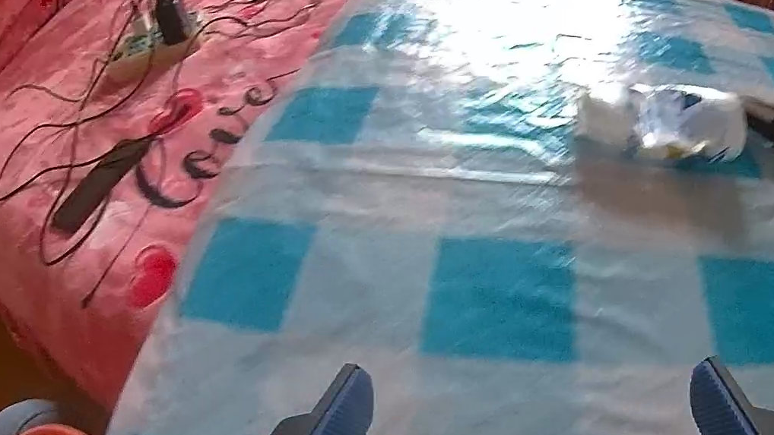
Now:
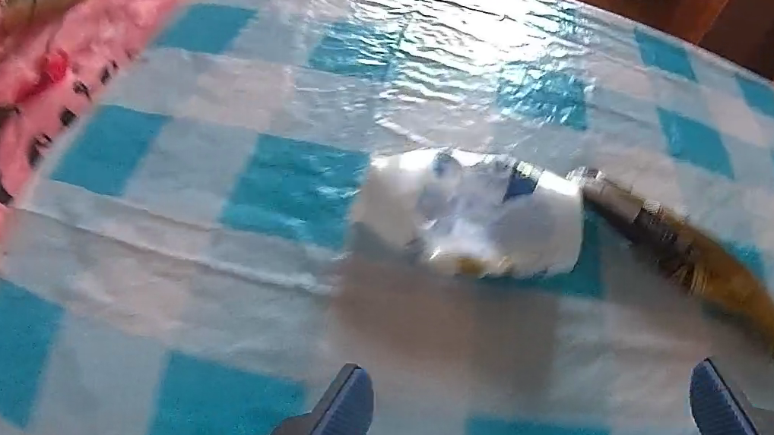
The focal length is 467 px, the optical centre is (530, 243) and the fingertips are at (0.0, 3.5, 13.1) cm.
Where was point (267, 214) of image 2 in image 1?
[497, 139]
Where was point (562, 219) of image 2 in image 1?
[731, 114]
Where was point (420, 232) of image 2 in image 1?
[634, 131]
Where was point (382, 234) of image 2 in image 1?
[602, 139]
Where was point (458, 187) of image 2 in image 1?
[647, 105]
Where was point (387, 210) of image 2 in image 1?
[607, 119]
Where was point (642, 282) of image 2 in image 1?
out of view
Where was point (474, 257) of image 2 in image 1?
[676, 145]
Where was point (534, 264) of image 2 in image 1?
[718, 145]
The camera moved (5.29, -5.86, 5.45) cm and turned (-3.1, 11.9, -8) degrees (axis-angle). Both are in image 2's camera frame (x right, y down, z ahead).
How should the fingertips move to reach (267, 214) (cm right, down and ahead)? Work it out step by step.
Match in image 1: (497, 139)
Lens distortion: too large to triangulate
Estimated depth ≈ 17.0 cm
Right of the camera ≈ -10.8 cm
Down from the camera ≈ -1.2 cm
From the fingertips = (right, down, depth) - fingertips = (-10.8, -1.2, 17.0) - (0.0, 3.5, 13.1) = (-10.8, -4.7, 3.9) cm
Would the fingertips close on that exact spot? no
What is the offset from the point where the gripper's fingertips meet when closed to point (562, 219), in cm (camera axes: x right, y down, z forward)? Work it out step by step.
Match in image 1: (731, 114)
Lens distortion: too large to triangulate
Estimated depth ≈ 17.9 cm
Right of the camera = (x - centre x) · depth / focal length = (562 - 530) · 17.9 / 467 = 1.2 cm
Down from the camera = (y - centre y) · depth / focal length = (219 - 243) · 17.9 / 467 = -0.9 cm
From the fingertips = (right, down, depth) - fingertips = (1.2, -0.9, 17.9) - (0.0, 3.5, 13.1) = (1.2, -4.4, 4.8) cm
Would the fingertips close on that exact spot? no
